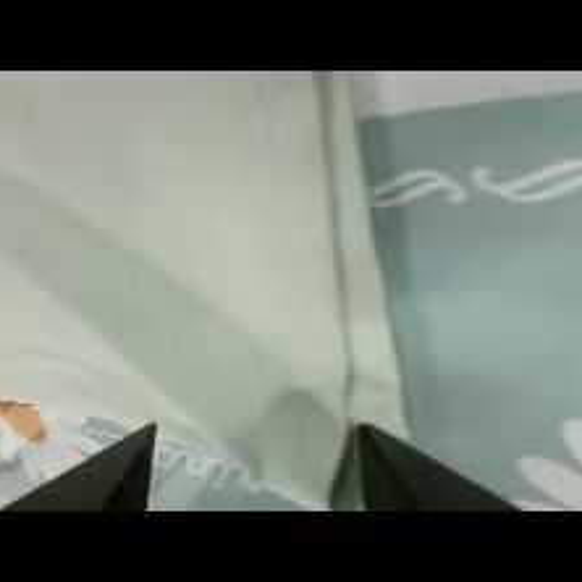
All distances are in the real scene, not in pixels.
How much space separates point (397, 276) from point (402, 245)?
0.010 metres

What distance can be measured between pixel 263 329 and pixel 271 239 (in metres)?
0.036

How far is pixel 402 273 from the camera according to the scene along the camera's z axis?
0.172 meters

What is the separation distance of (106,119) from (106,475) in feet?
0.367

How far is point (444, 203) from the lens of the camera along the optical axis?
0.156 m

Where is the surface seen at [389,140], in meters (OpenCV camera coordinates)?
(0.024, -0.038, 0.155)

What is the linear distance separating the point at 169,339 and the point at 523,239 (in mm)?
136

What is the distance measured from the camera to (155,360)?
24.4 cm

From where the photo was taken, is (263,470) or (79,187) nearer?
(79,187)

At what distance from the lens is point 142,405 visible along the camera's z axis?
0.265 m

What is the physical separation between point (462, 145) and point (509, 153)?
11mm

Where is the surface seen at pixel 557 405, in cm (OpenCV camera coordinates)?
(7.4, 3.2, 17.1)

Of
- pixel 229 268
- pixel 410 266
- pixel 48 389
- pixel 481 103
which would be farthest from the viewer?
pixel 48 389

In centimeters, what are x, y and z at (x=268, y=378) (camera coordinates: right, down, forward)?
(-0.8, 3.2, 21.9)

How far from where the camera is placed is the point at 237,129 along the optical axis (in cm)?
17.3

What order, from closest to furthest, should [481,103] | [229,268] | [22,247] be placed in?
[481,103], [229,268], [22,247]

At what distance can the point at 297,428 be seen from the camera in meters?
0.225

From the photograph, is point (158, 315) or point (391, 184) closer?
point (391, 184)

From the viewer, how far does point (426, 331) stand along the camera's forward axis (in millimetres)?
178

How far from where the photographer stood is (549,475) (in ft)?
0.604

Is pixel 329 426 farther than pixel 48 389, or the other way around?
pixel 48 389

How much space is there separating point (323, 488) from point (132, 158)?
0.143 metres

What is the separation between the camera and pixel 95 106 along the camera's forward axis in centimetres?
19.1
